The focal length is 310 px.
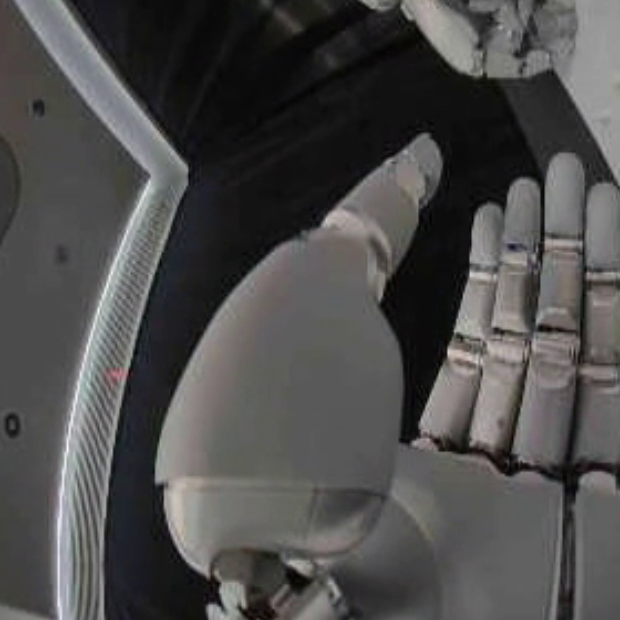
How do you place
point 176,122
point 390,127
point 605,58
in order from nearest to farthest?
point 605,58 → point 390,127 → point 176,122

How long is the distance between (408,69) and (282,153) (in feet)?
2.192

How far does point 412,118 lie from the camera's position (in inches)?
40.55

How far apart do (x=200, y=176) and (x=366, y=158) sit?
40.35 inches

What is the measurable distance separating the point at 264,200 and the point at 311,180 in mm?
220

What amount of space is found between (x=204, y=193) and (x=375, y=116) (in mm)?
920

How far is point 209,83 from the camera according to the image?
1347mm

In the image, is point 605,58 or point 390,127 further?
point 390,127

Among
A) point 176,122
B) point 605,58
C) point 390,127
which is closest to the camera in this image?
point 605,58

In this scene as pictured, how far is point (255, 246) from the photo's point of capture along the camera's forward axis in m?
1.169

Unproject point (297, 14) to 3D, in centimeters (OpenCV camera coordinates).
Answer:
(-13.1, -107.2, 115.3)

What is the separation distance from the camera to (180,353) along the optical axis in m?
1.179

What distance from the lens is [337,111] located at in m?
1.269

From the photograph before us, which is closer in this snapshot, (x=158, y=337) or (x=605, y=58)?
(x=605, y=58)

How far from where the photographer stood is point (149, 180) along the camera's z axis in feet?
4.753

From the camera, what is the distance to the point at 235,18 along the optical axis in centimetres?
113.8

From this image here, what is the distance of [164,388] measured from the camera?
3.804 ft

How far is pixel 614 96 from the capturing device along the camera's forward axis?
0.397ft

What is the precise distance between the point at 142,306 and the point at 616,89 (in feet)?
5.329

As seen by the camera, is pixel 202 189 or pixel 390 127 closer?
pixel 390 127

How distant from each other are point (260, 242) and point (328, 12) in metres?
0.921

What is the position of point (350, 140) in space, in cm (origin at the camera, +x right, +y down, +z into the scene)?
(14.6, -54.8, 114.3)

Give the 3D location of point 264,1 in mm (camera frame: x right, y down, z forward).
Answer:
(-286, -1075, 1096)
